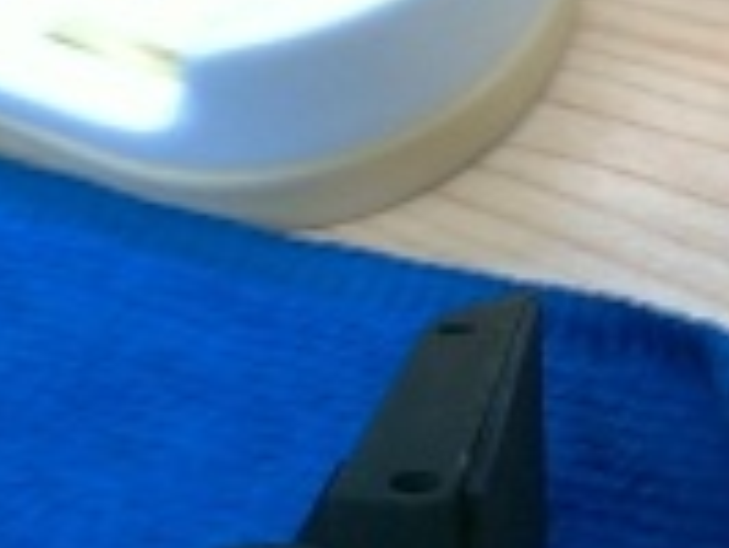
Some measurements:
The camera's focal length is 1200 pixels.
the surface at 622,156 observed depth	5 in
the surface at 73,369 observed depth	4 in
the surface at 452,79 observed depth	5 in
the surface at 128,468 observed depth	4 in
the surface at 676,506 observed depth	4 in
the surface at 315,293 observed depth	4 in
